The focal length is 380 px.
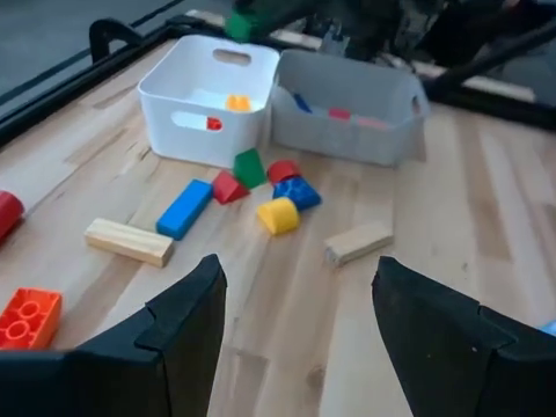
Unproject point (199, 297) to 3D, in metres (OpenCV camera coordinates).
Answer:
(-0.016, 0.018, 0.077)

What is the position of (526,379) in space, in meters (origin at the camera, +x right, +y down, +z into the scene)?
(0.034, 0.024, 0.052)

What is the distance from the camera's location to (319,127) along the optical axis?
47.4 centimetres

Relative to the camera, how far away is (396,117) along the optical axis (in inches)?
22.37

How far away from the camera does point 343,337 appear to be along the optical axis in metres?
0.309

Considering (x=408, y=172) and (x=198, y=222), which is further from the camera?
(x=408, y=172)

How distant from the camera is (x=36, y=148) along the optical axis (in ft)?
1.392

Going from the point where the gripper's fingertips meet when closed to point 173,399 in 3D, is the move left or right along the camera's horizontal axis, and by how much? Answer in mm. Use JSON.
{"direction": "left", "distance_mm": 23}

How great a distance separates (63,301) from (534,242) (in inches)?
19.28

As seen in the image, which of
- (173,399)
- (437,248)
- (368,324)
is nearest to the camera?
(173,399)

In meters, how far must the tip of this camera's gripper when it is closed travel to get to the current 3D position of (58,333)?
0.247

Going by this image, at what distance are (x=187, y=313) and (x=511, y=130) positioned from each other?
2.393ft

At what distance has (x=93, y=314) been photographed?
0.288m

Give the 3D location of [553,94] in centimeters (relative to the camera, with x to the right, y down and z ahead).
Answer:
(52.9, -22.0, 73.9)

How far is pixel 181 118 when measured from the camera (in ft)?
1.364

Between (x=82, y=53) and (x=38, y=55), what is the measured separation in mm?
289

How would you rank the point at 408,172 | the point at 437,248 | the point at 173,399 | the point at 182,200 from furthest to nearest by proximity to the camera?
the point at 408,172, the point at 437,248, the point at 182,200, the point at 173,399

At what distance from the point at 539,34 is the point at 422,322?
0.691 metres

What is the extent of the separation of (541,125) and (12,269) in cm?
80.1

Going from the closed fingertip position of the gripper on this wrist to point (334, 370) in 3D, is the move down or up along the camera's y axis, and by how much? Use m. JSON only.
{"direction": "down", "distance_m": 0.104}

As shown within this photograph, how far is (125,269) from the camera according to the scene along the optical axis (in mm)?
323

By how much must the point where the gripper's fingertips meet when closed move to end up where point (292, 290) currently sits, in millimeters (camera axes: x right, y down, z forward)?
(7, 53, 226)

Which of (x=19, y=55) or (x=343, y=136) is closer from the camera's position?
(x=343, y=136)

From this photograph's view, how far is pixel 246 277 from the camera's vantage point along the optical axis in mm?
338

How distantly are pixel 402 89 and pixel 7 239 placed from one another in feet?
1.720

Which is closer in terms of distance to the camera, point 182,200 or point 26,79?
point 182,200

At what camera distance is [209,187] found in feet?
1.302
